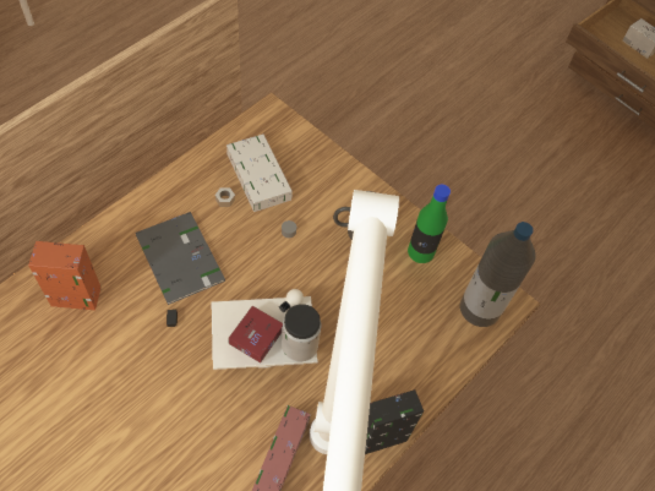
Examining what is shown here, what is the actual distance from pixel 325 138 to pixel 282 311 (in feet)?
1.708

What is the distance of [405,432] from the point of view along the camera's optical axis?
1.342 m

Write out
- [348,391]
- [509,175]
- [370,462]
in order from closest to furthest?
1. [348,391]
2. [370,462]
3. [509,175]

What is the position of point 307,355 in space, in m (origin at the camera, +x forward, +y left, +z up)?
(1.374, 0.037, -0.206)

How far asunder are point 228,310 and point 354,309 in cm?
61.3

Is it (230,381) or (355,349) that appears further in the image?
(230,381)

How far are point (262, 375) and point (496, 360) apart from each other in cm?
115.2

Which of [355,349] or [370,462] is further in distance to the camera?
[370,462]

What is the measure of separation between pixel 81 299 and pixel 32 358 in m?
0.148

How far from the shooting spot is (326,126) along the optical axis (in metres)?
2.841

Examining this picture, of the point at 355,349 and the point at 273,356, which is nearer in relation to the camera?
the point at 355,349

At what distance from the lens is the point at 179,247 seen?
1.579m

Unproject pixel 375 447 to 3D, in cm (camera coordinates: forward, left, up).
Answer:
(136.3, -8.8, -37.4)

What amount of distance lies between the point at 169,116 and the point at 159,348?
629mm

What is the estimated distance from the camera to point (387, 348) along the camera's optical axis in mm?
1503

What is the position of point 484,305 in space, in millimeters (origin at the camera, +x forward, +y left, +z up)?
(1469, -311, -119)

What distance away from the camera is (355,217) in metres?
0.932

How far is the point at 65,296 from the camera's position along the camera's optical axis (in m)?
1.453

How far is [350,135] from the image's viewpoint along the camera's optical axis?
2.828 metres

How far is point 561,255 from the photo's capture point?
2610 millimetres

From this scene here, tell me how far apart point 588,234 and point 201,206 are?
1.586 metres

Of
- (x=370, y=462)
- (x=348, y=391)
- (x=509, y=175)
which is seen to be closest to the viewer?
(x=348, y=391)

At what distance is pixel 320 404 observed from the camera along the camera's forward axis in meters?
1.299
